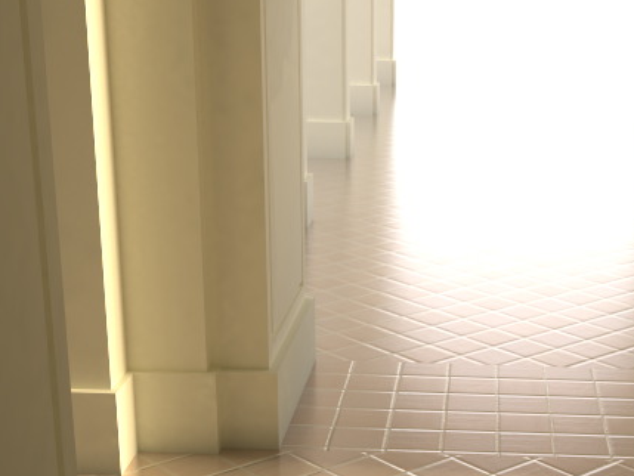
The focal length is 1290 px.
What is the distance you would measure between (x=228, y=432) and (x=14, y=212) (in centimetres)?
384

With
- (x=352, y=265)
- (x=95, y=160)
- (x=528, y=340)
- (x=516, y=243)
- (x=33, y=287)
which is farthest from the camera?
(x=516, y=243)

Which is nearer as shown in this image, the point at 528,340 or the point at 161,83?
the point at 161,83

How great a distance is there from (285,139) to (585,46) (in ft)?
84.4

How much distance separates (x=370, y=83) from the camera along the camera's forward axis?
756 inches

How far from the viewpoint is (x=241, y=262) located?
6.60m

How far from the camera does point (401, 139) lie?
55.9 ft

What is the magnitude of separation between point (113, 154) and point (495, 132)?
38.9 feet

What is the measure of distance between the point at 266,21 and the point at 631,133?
39.8 ft

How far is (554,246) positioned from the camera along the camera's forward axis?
441 inches

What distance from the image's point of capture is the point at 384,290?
32.1ft

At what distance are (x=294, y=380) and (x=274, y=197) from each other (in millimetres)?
1124

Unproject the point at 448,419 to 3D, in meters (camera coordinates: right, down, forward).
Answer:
(0.73, 1.01, 7.14)

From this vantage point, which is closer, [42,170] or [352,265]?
[42,170]

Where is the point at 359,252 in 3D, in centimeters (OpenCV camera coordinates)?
(37, 12, 1100)

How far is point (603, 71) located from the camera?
25854 millimetres

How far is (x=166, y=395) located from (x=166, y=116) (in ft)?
4.61

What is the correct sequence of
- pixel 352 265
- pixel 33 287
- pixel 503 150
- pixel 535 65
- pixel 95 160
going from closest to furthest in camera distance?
pixel 33 287 < pixel 95 160 < pixel 352 265 < pixel 503 150 < pixel 535 65

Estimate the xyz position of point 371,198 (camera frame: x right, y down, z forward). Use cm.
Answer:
(56, -39, 1322)

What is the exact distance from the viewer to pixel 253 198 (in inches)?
257

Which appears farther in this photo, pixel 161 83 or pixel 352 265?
pixel 352 265

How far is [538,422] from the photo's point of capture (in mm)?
7072

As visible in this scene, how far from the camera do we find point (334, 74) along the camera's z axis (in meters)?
15.4
